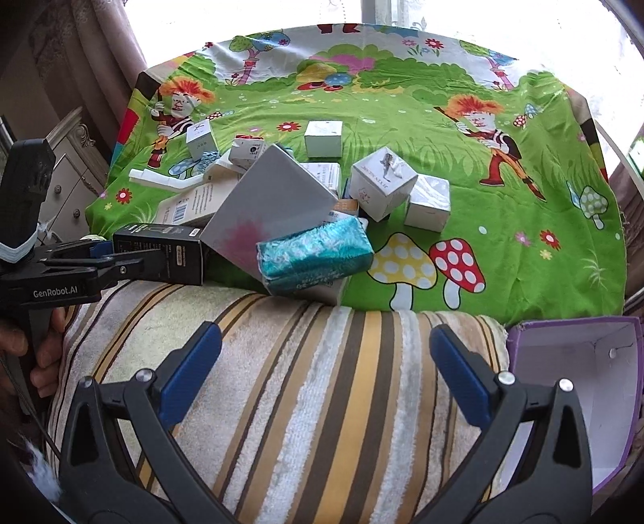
How far is the spot at pixel (478, 275) from the spot at pixel (179, 121)? Give it in m.
0.567
Tell me the distance from the viewpoint to the spot at pixel (286, 133). Give it in m.
0.345
camera to the spot at pixel (228, 342) distance pls
Give it in m.
0.121
How far does the camera sit from the spot at pixel (179, 121)? Give it in m.
0.396
does the spot at pixel (465, 213) sit further than 0.2 m away from the lens
Return a boolean.
True
Please report the distance between the lens and the spot at pixel (512, 100). Give it in m.
0.314
What's the depth of the spot at pixel (187, 215) in this frame? Give it in m.
0.199
